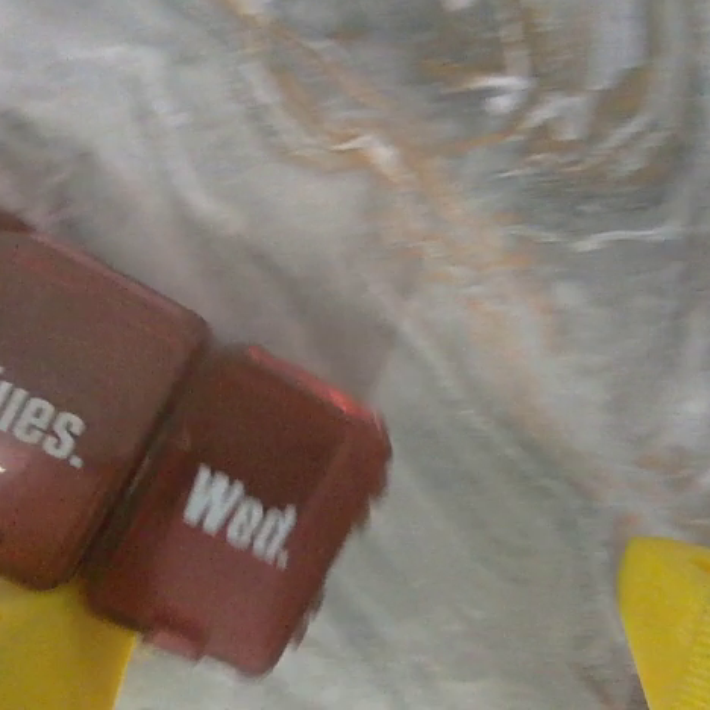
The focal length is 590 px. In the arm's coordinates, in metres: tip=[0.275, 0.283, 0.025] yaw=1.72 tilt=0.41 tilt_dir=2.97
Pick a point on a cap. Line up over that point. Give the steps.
Cap: pixel (267, 466)
Going straight down, the gripper lands at: (371, 548)
Gap right in the picture ≈ -0.016 m
Gap up in the picture ≈ 0.021 m
Picture right, in the arm's axes = (cos(yaw), sin(yaw)) = (cos(1.72), sin(1.72)) = (-0.149, 0.989)
Picture up, in the arm's axes = (-sin(yaw), cos(yaw)) = (-0.989, -0.149)
Move = gap right · picture right + gap up · picture up = -0.016 · (-0.149, 0.989) + 0.021 · (-0.989, -0.149) = (-0.018, -0.019) m
New position = tip + move = (0.275, 0.283) + (-0.018, -0.019) = (0.257, 0.264) m
Length of the move = √((-0.018)² + (-0.019)²) = 0.026 m
Lined up before the move (within 0.02 m)? 0.026 ≥ 0.02, so no
